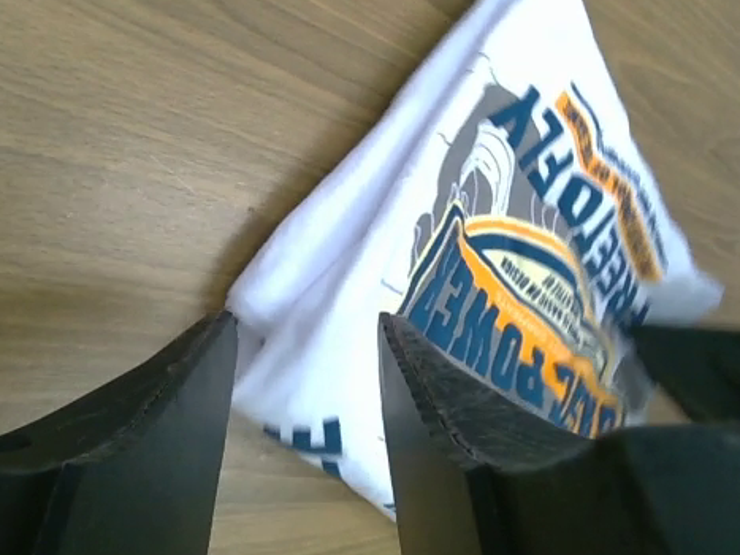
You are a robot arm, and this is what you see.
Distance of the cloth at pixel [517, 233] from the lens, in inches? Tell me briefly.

Approximately 11 inches.

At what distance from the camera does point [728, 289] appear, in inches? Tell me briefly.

19 inches or so.

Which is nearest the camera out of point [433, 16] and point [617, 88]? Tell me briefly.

I'd say point [433, 16].

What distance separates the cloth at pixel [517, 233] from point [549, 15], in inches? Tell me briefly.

roughly 4 inches

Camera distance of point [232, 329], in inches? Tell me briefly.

Looks like 6 inches.

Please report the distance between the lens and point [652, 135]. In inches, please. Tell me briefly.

15 inches from the camera.

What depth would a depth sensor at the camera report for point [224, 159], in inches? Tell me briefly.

The depth is 8 inches.

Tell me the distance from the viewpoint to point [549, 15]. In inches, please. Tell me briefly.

10 inches, roughly.

